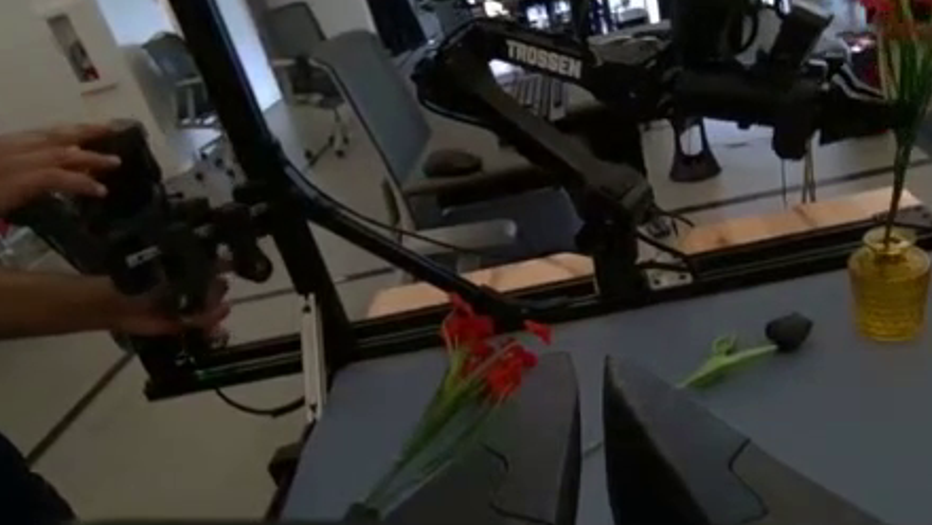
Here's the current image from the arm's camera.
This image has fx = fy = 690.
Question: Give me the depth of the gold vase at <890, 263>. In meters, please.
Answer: approximately 0.646 meters

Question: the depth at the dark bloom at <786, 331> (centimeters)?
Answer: approximately 68.5 centimeters

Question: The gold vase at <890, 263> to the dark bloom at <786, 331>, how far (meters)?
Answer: approximately 0.115 meters

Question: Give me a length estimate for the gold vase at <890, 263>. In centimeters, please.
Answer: approximately 10.3 centimeters

